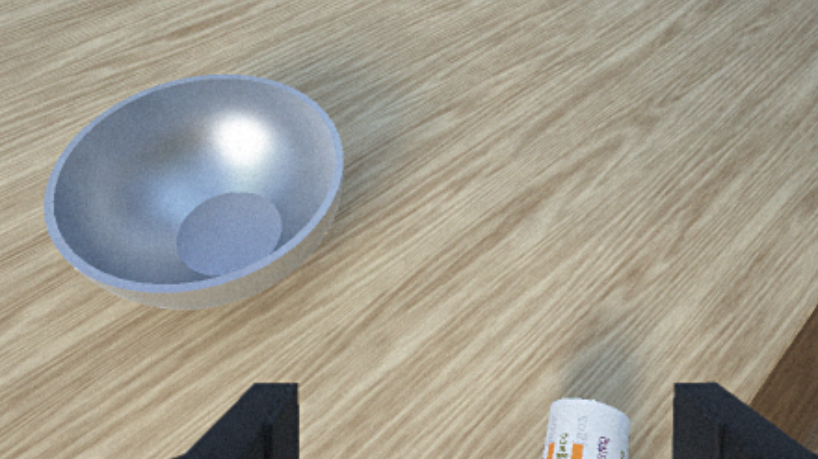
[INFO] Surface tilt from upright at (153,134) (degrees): 22
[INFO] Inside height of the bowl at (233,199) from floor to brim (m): 0.054
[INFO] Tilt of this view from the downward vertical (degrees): 34
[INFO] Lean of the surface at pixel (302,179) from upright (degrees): 44
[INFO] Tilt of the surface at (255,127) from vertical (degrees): 30
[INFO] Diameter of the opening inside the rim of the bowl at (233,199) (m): 0.121
